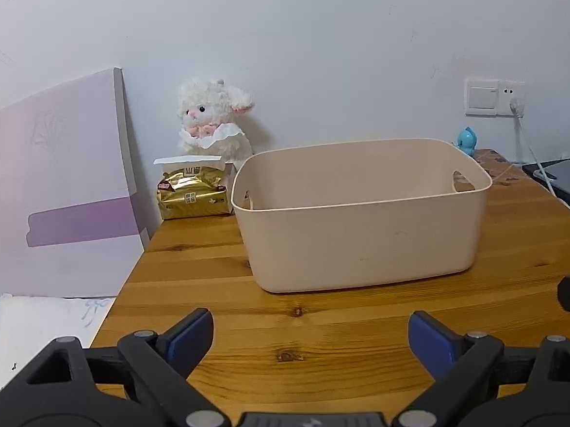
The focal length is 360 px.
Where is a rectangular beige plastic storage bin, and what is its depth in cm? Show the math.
Position in the image: (360, 212)
Edge pixels: (238, 226), (486, 200)
Size in the image = √((486 − 238)² + (226 − 200)²) = 249 px
True size ≈ 26.7 cm
Depth = focal length × true size / size in the image = 360 × 26.7 / 249 = 38.6 cm
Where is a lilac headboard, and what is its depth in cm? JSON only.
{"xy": [30, 187], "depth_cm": 74.7}
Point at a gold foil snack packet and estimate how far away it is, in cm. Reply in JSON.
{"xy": [193, 197], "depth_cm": 61.1}
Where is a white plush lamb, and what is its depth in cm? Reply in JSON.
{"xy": [215, 117], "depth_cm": 67.6}
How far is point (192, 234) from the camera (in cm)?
57.9
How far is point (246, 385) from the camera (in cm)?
31.4
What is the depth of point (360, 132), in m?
0.807
